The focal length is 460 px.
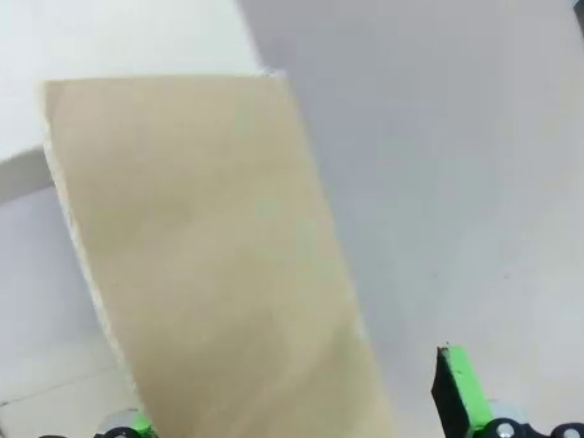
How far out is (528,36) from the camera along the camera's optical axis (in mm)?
391

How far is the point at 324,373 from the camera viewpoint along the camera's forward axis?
0.627ft

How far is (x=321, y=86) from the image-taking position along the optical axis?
0.32 metres

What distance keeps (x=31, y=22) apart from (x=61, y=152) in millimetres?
102

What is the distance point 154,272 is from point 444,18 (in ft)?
1.11

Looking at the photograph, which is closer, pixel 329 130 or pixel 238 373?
pixel 238 373

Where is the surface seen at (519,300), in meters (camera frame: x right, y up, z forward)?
(0.209, -0.073, 0.379)

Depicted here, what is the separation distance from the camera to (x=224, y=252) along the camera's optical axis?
16.5 cm

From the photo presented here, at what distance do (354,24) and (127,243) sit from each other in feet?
0.87

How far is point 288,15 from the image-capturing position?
0.31 metres

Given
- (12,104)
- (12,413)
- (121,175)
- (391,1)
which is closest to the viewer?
(121,175)

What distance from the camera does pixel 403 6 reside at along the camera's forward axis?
34.3 cm

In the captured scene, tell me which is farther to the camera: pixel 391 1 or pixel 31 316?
pixel 391 1

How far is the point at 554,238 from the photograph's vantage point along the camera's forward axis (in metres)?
0.40

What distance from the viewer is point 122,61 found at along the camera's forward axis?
187 mm

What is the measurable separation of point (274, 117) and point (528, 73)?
0.32 m

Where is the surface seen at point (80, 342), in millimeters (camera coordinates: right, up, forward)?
(-136, -78, 265)

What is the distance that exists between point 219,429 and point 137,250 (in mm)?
69

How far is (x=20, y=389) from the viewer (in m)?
0.25

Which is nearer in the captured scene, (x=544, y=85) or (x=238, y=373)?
(x=238, y=373)

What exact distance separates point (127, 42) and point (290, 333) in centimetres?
14.7

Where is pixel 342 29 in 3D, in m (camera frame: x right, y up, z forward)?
(0.037, 0.143, 0.324)

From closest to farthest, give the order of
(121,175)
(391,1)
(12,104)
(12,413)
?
(121,175), (12,104), (12,413), (391,1)
